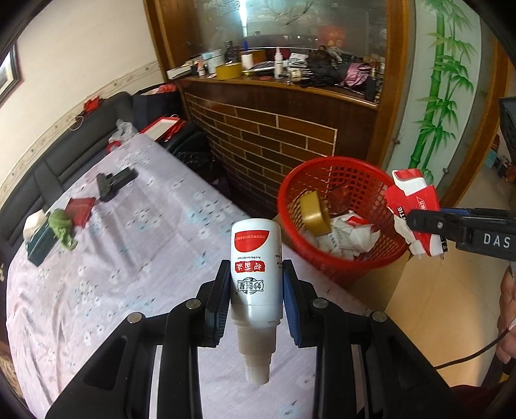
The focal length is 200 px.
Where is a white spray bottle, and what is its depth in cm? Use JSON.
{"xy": [256, 267], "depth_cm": 9.7}
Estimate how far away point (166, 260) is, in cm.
27.0
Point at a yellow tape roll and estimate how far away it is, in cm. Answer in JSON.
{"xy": [314, 213], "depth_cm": 29.4}
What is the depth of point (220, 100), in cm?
72.1
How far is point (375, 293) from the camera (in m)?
0.33
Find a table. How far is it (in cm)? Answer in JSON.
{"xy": [97, 290], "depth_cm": 24.2}
